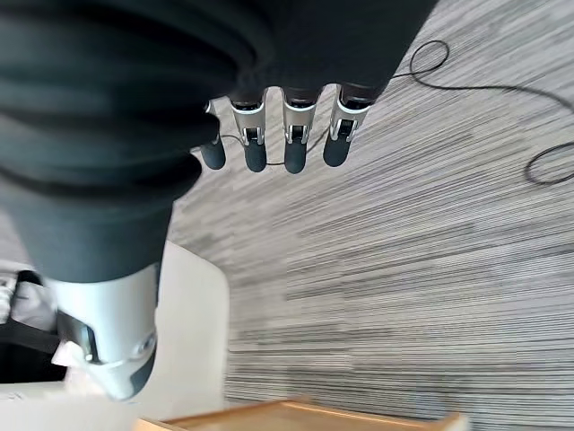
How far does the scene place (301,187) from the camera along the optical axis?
3.105 feet

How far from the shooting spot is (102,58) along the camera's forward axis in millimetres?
40

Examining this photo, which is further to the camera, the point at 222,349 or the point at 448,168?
the point at 222,349

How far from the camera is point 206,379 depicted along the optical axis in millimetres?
861

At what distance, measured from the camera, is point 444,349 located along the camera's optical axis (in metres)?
0.551

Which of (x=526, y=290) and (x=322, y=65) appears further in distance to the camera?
(x=526, y=290)

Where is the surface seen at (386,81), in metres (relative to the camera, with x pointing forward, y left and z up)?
(0.086, -0.035, 0.045)

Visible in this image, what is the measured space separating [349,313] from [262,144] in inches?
25.17

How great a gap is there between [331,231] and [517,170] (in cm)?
42.5

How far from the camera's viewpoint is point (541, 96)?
559mm

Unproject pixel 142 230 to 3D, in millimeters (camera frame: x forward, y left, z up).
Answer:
(61, 28, 0)

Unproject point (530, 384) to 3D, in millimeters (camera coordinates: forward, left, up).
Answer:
(454, -423, -255)

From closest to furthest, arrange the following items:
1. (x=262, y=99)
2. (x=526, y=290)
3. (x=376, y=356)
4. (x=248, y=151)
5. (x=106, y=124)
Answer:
1. (x=106, y=124)
2. (x=262, y=99)
3. (x=248, y=151)
4. (x=526, y=290)
5. (x=376, y=356)

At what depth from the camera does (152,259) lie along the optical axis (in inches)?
2.73

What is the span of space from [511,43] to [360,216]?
50.7 cm

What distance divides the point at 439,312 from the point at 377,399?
22.9cm

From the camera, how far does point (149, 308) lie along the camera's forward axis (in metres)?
0.078

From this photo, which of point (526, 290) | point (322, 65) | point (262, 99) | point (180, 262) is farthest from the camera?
point (180, 262)

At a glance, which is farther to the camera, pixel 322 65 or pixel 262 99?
pixel 262 99

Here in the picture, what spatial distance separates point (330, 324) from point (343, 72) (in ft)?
2.406

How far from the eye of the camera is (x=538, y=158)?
53.4cm

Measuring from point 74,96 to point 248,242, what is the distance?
1.013m

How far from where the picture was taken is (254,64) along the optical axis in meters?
0.062
